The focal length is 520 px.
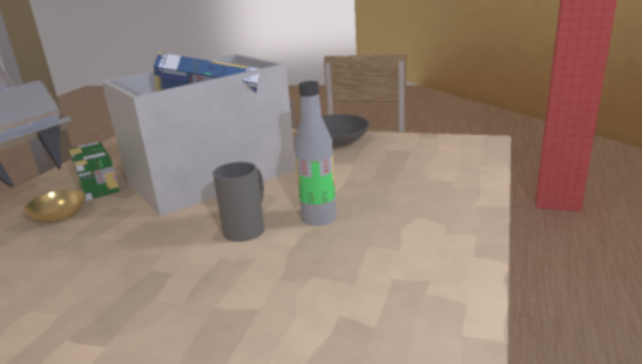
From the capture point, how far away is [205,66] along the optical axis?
0.953 m

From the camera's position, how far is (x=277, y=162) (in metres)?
1.050

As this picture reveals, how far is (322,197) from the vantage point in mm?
836

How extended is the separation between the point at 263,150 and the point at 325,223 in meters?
0.243

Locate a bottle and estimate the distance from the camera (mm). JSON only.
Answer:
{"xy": [315, 160], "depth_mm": 809}

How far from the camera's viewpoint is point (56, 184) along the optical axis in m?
1.102

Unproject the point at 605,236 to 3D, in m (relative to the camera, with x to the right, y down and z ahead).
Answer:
(1.344, 0.260, 2.537)

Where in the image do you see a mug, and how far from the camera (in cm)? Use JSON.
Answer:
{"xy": [240, 200], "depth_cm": 79.5}

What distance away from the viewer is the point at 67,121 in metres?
0.592

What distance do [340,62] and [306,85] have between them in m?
1.969

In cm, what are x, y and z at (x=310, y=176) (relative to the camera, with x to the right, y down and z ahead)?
(-1.8, -0.9, 82.1)

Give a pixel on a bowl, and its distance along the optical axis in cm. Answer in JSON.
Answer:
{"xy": [55, 204], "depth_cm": 98.0}

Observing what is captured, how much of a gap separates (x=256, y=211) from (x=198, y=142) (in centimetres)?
20.4

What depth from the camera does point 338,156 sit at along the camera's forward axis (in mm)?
1137

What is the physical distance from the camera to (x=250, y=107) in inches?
38.42

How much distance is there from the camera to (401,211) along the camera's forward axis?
88.3 centimetres

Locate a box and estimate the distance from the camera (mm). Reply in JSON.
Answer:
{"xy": [94, 170], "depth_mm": 1002}
